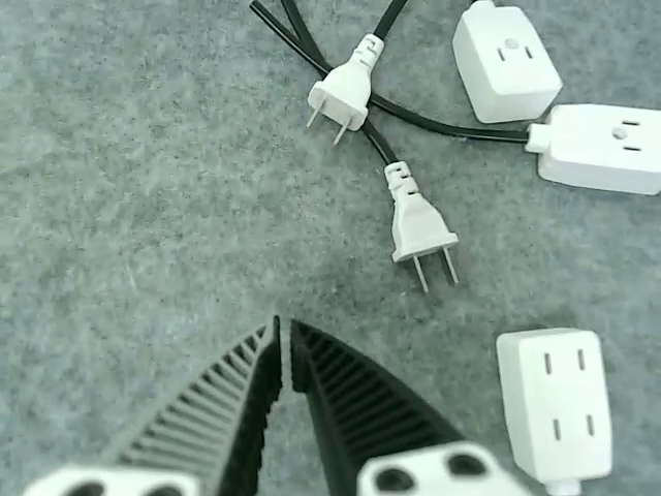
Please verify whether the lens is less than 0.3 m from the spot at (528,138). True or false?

True

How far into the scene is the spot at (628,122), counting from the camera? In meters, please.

Approximately 0.187 m.

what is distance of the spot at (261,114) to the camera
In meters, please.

Roughly 0.197 m from the viewpoint.

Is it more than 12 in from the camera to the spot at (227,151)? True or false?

False

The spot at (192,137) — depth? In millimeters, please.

Approximately 191 mm.

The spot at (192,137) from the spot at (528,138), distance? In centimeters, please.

It's about 13.9 cm.

